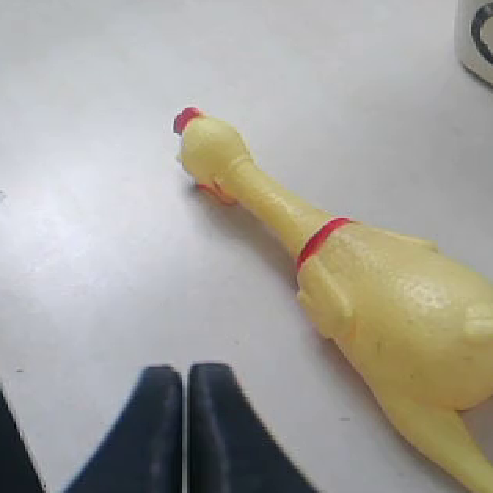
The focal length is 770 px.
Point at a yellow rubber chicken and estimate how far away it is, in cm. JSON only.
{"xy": [426, 328], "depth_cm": 39.3}
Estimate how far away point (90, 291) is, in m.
0.510
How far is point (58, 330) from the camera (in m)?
0.491
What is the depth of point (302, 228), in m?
0.478
